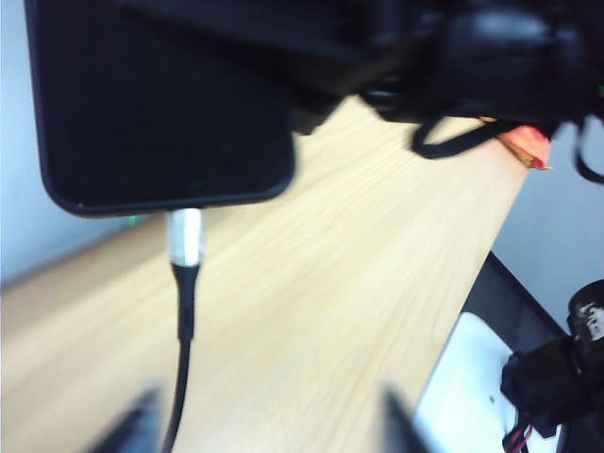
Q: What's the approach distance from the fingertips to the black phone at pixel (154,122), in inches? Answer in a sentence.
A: In the pointing direction, the distance still to close between the jaws and the black phone at pixel (154,122) is 3 in.
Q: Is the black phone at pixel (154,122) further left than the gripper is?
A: Yes.
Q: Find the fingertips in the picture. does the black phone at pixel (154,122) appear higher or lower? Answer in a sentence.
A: In the picture, the black phone at pixel (154,122) appears higher than the fingertips.
